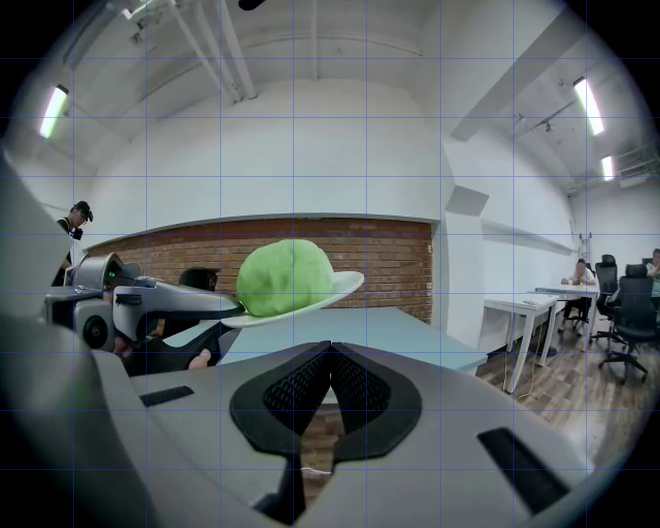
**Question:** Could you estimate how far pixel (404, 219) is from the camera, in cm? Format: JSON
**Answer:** {"answer_cm": 105.9}

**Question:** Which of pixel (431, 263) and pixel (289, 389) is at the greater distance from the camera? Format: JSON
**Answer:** {"answer": "pixel (431, 263)"}

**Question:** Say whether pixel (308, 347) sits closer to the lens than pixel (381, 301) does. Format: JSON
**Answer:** {"answer": true}

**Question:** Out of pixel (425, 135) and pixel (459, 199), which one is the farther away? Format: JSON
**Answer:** {"answer": "pixel (425, 135)"}

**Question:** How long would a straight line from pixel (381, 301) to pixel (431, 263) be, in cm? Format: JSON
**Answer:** {"answer_cm": 52.7}

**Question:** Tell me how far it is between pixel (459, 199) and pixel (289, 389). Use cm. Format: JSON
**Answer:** {"answer_cm": 136.7}

